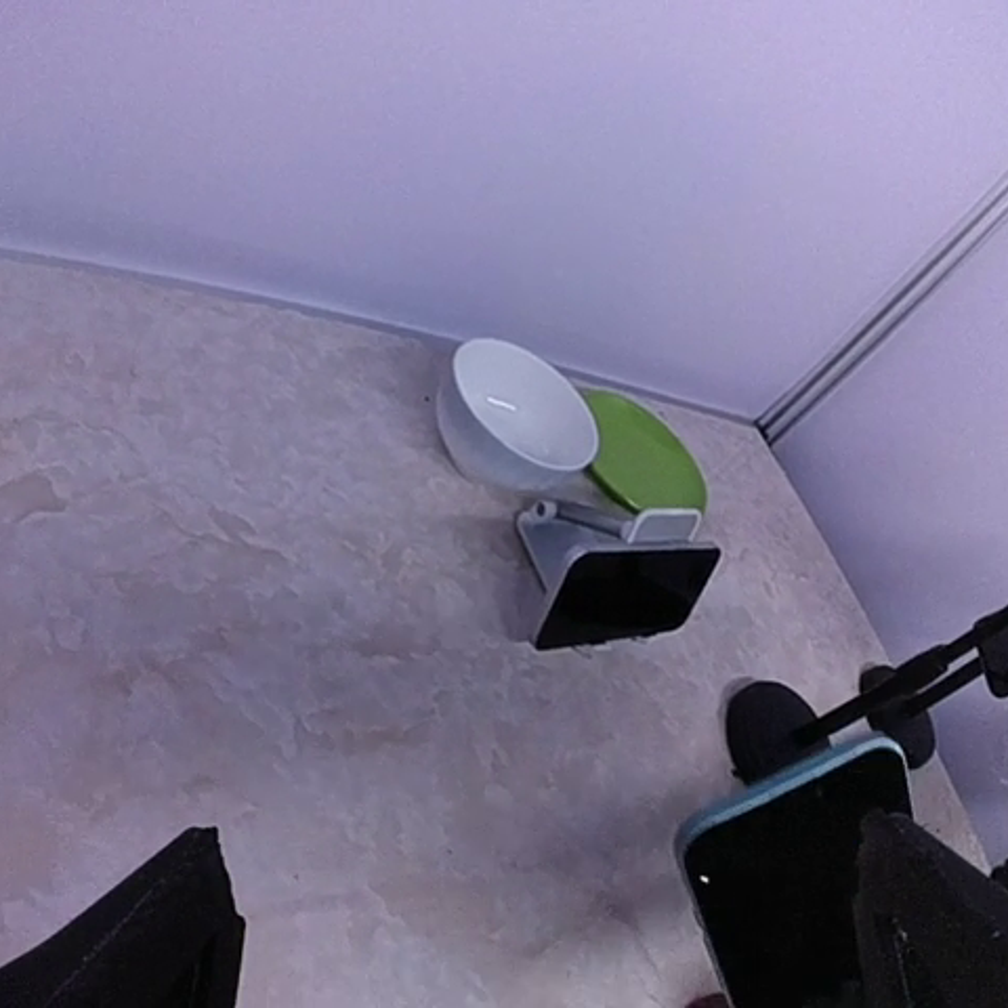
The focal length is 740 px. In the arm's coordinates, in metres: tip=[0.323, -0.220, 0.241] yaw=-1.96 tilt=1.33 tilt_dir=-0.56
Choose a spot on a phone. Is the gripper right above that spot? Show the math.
Phone: at (765, 855)
Spot straight below the gripper: (211, 1000)
Error right in the image ≈ 0.101 m
Error up in the image ≈ 0.031 m
Image right, in the arm's axes = (cos(yaw), sin(yaw)) = (cos(-1.96), sin(-1.96)) = (-0.379, -0.925)
Image up, in the arm's axes = (-sin(yaw), cos(yaw)) = (0.925, -0.379)
Move = error right × image right + error up × image up = 0.101 × (-0.379, -0.925) + 0.031 × (0.925, -0.379) = (-0.010, -0.105) m
Goal = tip + move = (0.323, -0.220) + (-0.010, -0.105) = (0.313, -0.325) m
Length of the move = √((-0.010)² + (-0.105)²) = 0.105 m
Lined up (within 0.02 m)? 0.105 ≥ 0.02, so no
